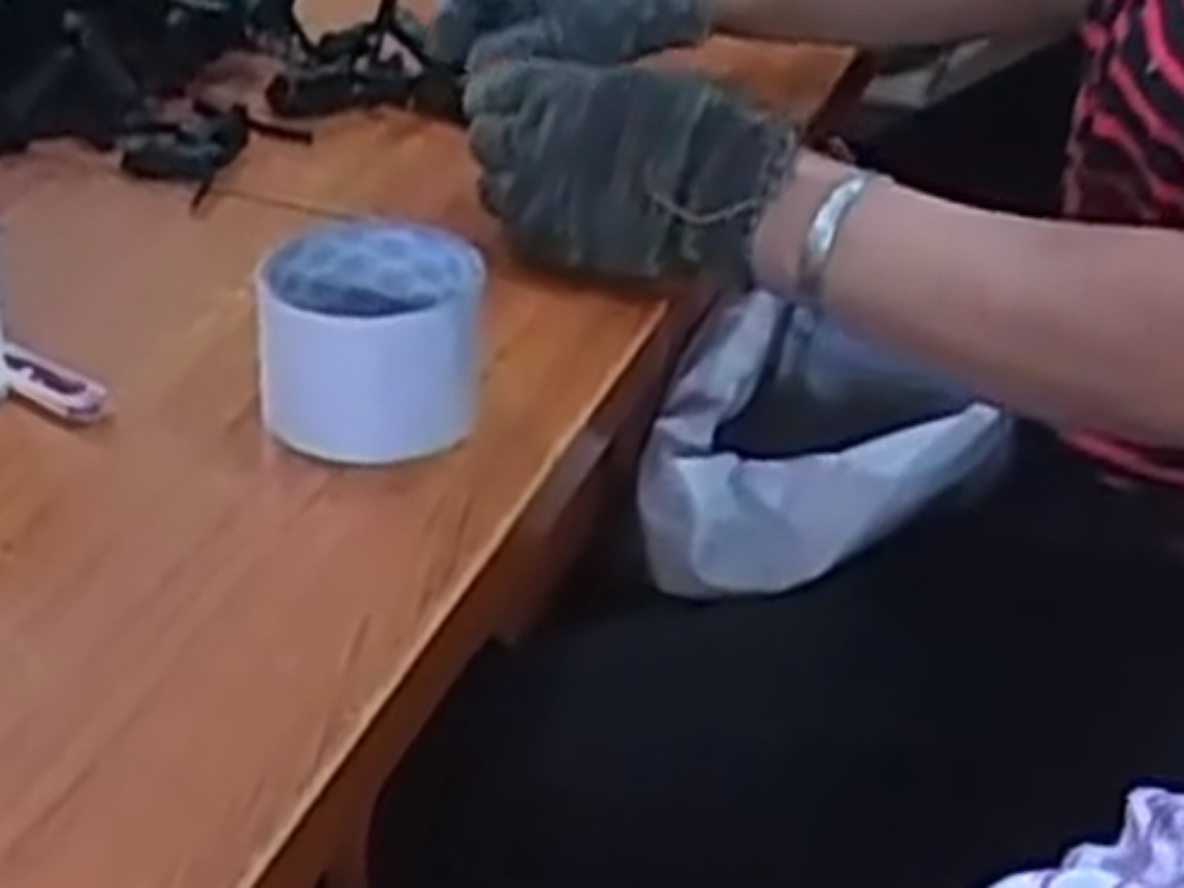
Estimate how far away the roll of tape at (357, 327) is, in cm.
72.8
